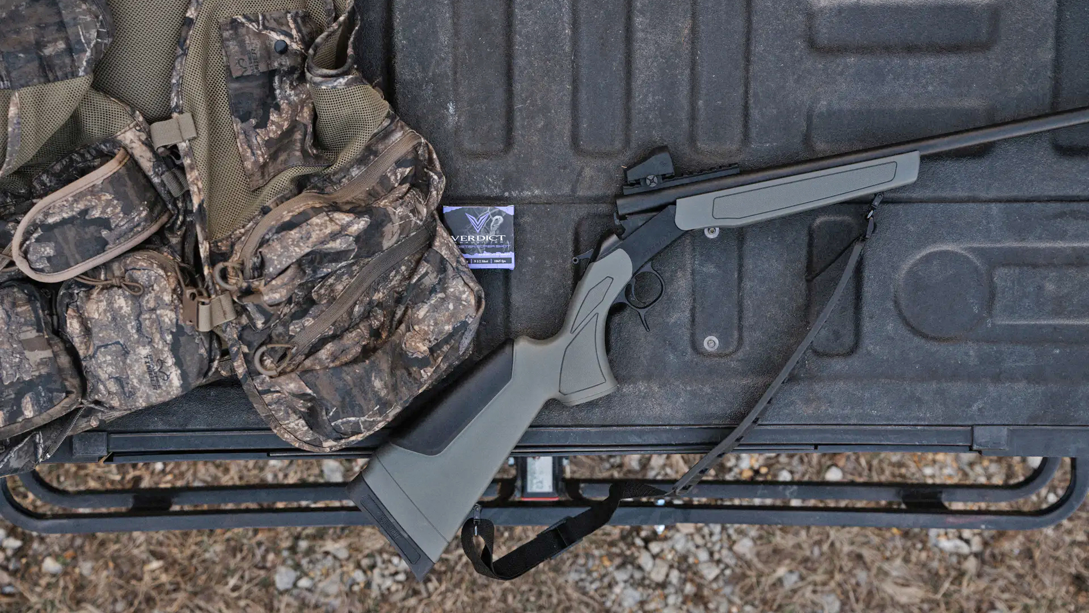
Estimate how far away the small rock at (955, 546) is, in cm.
234.6
